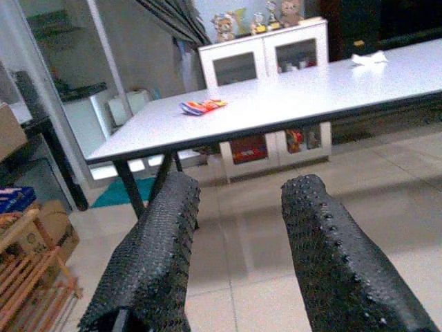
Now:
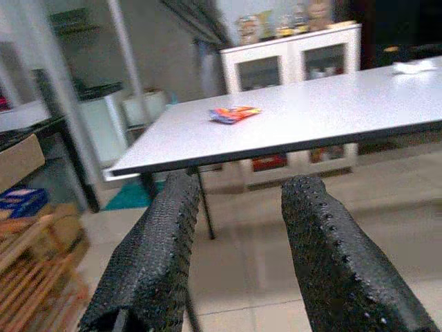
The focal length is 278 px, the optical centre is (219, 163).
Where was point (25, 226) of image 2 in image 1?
[11, 221]
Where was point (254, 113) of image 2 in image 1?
[221, 105]
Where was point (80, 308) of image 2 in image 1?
[69, 299]
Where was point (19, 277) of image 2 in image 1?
[8, 271]
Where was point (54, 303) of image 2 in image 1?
[43, 296]
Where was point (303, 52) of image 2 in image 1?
[276, 47]
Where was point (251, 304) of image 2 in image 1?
[231, 285]
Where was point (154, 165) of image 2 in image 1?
[127, 154]
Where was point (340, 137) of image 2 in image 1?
[291, 122]
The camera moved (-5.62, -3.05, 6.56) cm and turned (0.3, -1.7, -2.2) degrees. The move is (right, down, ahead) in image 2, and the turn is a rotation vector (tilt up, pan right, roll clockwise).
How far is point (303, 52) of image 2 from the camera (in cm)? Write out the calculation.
Same point in image 1: (276, 47)
Lens distortion: small
Corrected for the turn = (276, 47) rotated by (-0.3, 1.7, 2.2) degrees = (289, 50)
Disparity in x = 289 − 303 = -14 px
Pixels from centre = 289 − 219 = 70 px
Depth = (focal length × move right − pixels from centre × move ahead) / disparity = (278 × (-5.62) − 70 × 6.56) / (-14) = (-1562.36 − 459.2) / (-14) = -2021.56 / (-14) = 144.4 cm
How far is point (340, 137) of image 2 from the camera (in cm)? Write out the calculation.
Same point in image 1: (291, 122)
Lens distortion: small
Corrected for the turn = (291, 122) rotated by (-0.3, 1.7, 2.2) degrees = (301, 126)
Disparity in x = 301 − 340 = -39 px
Pixels from centre = 301 − 219 = 82 px
Depth = (focal length × move right − pixels from centre × move ahead) / disparity = (278 × (-5.62) − 82 × 6.56) / (-39) = (-1562.36 − 537.92) / (-39) = -2100.28 / (-39) = 53.9 cm
